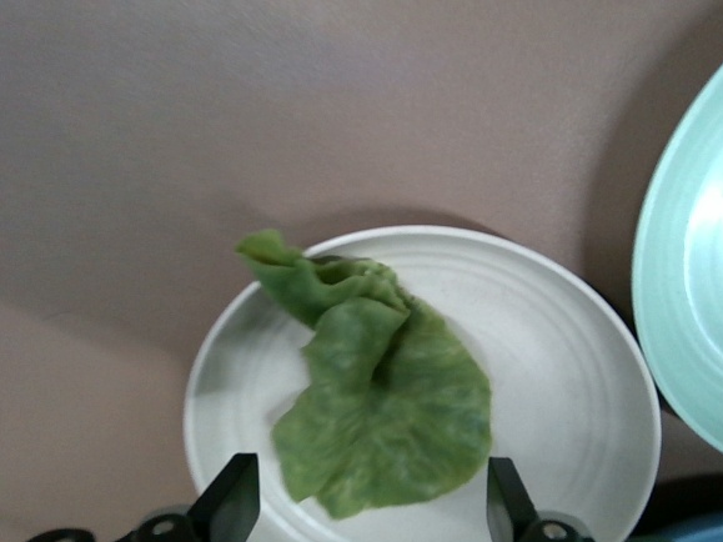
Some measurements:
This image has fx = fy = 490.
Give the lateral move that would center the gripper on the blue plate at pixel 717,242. right 13.0cm
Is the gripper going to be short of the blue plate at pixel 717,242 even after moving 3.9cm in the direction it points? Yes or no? no
